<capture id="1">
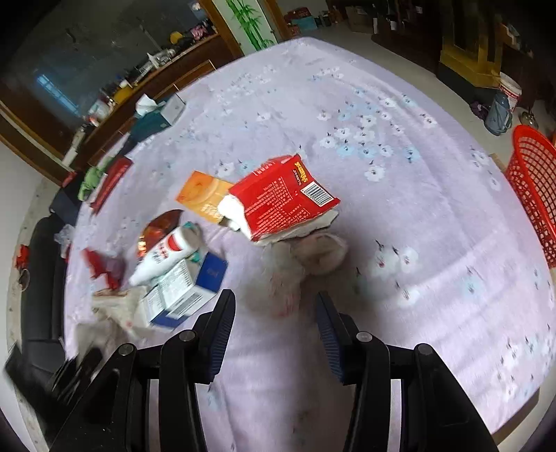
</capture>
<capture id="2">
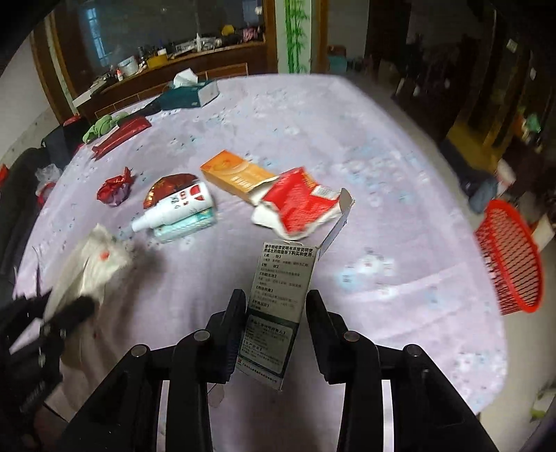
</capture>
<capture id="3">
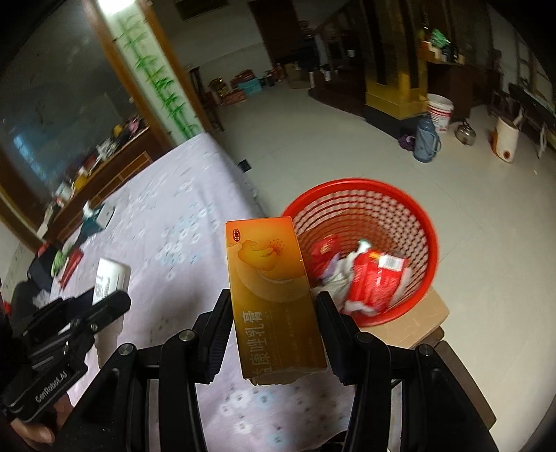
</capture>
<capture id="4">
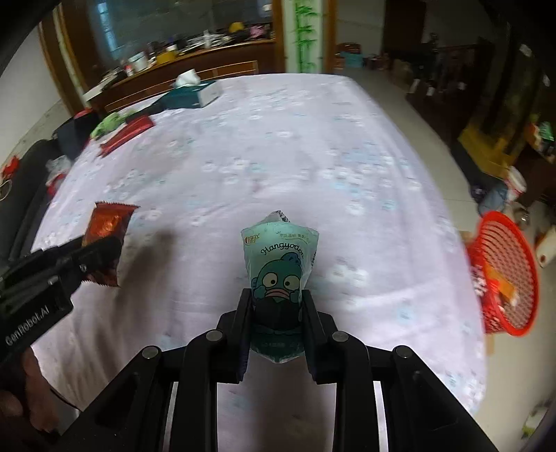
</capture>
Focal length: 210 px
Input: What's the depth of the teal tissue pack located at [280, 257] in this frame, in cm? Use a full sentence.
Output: The range from the camera to the teal tissue pack located at [280, 257] is 10.9 centimeters.
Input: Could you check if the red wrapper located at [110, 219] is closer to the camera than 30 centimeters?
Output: yep
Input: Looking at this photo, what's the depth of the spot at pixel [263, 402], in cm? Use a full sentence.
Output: The range from the camera to the spot at pixel [263, 402] is 15.3 centimeters.
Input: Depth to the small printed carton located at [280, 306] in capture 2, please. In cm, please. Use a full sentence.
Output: The range from the camera to the small printed carton located at [280, 306] in capture 2 is 10.0 centimeters.
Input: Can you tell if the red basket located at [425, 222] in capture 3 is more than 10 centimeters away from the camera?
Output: yep
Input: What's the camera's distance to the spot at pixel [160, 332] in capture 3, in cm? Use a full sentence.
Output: The camera is separated from the spot at pixel [160, 332] in capture 3 by 27.0 centimeters.
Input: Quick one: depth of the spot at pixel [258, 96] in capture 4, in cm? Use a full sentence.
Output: Looking through the camera, the spot at pixel [258, 96] in capture 4 is about 45.1 centimeters away.
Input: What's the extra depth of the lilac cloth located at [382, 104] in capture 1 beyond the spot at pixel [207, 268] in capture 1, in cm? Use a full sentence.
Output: From the camera, the lilac cloth located at [382, 104] in capture 1 is more distant than the spot at pixel [207, 268] in capture 1 by 3.3 centimeters.
